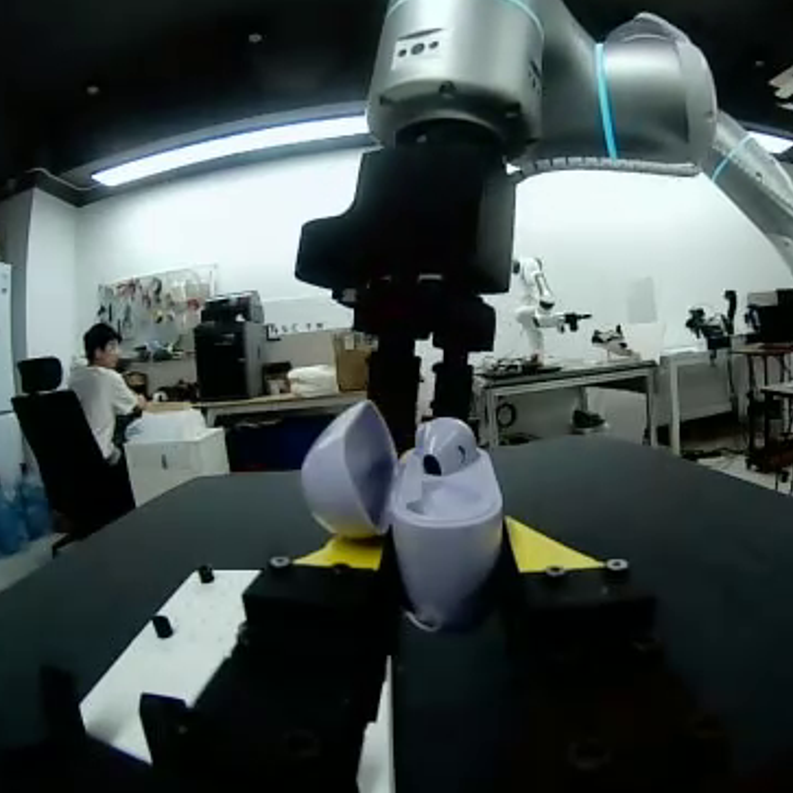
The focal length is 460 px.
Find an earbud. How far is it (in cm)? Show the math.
Location: (446, 444)
Edge pixels: (418, 456), (473, 434)
Apparent size = sqrt((473 - 418)^2 + (456 - 434)^2) = 59 px
Real size ≈ 1.5 cm
Depth = focal length * real size / apparent size = 460 * 1.5 / 59 = 11.7 cm
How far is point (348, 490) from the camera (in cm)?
9.3
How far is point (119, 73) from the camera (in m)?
2.314
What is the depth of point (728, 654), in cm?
16.2
